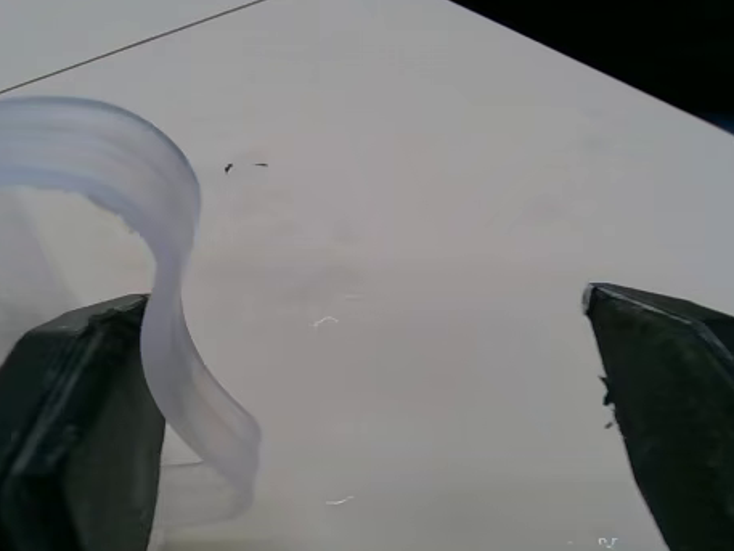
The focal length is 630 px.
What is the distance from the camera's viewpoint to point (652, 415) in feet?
0.263

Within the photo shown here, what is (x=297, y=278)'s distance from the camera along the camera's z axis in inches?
7.78

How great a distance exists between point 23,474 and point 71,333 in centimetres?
1.9

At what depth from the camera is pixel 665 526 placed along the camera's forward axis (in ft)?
0.253

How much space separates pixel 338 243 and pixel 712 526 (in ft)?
0.516

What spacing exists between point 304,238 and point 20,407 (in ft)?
0.517

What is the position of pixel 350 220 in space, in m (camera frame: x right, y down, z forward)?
(-0.006, -0.019, 0.224)

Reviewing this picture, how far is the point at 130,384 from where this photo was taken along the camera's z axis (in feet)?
0.242

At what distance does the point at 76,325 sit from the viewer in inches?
2.83

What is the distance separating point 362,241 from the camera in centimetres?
21.4

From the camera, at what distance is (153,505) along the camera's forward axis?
3.09 inches

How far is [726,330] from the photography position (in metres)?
0.073

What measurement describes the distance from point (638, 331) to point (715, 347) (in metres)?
0.015

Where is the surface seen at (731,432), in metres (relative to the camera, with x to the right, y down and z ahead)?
(0.038, 0.016, 0.066)

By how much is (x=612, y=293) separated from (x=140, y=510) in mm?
72

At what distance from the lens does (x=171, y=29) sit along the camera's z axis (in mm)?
346

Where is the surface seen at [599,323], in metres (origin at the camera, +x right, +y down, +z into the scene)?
(0.036, 0.007, 0.098)
